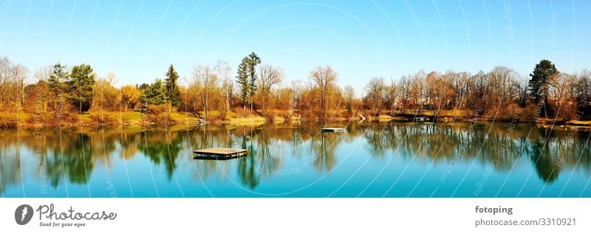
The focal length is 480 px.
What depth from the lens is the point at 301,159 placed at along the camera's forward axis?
22406 mm

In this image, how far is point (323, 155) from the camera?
78.3ft

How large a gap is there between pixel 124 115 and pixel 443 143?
105 ft

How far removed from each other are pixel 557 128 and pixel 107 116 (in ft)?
129

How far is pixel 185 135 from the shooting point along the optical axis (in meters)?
35.1

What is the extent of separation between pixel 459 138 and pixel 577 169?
39.9 feet

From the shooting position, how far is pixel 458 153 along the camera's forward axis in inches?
953

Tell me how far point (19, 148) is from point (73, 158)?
484 cm

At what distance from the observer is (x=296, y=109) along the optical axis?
2223 inches

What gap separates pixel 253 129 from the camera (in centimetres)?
4197

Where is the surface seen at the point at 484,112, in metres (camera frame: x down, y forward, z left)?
(-0.45, 53.44, -21.14)

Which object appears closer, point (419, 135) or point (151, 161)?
point (151, 161)

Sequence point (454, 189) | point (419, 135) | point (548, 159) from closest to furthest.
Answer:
1. point (454, 189)
2. point (548, 159)
3. point (419, 135)

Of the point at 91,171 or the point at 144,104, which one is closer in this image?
the point at 91,171

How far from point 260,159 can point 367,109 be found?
4116cm

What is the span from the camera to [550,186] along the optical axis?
53.6ft

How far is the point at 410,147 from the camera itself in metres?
26.9

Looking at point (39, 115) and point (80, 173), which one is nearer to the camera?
point (80, 173)

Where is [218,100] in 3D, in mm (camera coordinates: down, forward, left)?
(-1869, 53844, 8679)

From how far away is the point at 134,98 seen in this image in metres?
56.1

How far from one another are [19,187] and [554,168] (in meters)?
20.1

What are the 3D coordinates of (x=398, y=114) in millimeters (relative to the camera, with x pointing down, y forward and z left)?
(-328, 60719, -13066)

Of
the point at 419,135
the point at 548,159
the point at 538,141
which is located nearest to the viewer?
the point at 548,159
